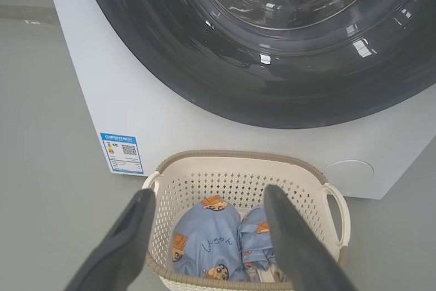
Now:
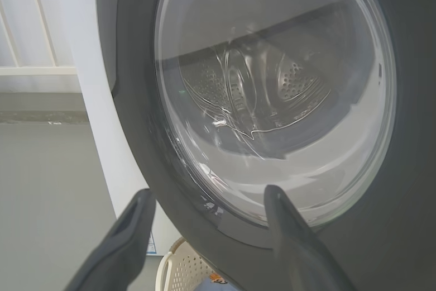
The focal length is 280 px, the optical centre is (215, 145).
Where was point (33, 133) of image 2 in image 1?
[8, 34]
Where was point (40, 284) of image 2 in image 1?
[13, 196]
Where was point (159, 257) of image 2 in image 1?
[144, 177]
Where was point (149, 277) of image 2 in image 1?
hidden
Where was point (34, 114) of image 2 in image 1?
[8, 10]
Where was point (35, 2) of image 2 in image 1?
out of view
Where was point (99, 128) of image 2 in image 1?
[69, 7]
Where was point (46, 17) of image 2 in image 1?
out of view
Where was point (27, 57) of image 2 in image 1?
out of view
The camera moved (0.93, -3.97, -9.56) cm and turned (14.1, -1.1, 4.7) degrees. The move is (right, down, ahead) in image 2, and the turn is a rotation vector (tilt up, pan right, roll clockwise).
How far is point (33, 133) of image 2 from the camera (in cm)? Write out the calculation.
Same point in image 1: (8, 34)
Lens distortion: too large to triangulate
Depth ≈ 120.3 cm
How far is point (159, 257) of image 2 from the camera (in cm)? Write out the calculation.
Same point in image 1: (144, 177)
Lens distortion: small
Without the rotation = (144, 177) rotated by (-14.1, 1.1, -4.7) degrees = (151, 256)
Shift in x = 151 - 159 = -8 px, too small to triangulate
Depth ≈ 65.6 cm
